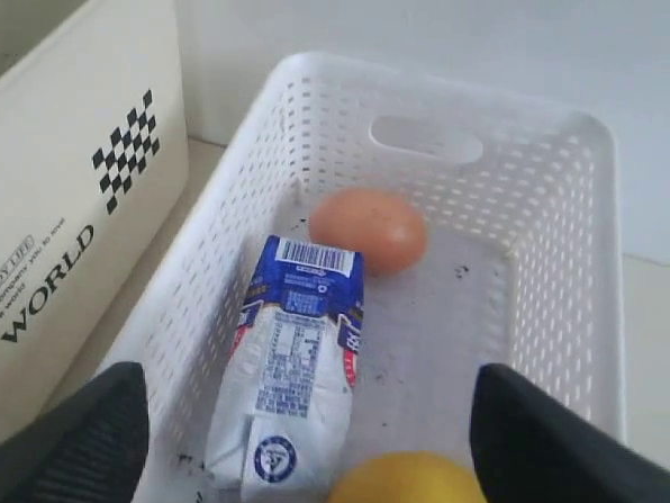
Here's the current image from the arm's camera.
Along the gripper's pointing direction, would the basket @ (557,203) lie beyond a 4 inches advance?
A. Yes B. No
A. Yes
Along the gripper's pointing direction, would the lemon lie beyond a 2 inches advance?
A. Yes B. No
B. No
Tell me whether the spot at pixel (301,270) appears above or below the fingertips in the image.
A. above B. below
A. above
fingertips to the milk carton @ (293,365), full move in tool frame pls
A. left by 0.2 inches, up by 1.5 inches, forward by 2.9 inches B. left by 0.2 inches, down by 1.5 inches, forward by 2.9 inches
B. left by 0.2 inches, down by 1.5 inches, forward by 2.9 inches
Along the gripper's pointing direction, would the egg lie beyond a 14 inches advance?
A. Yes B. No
B. No
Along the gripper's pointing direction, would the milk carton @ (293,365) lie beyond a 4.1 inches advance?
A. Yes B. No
B. No
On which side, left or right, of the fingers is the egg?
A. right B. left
A. right
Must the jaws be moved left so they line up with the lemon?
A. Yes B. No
B. No
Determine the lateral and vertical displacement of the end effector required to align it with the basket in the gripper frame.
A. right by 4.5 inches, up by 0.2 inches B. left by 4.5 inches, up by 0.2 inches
A. right by 4.5 inches, up by 0.2 inches
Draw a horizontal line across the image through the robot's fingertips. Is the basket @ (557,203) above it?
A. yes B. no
A. yes
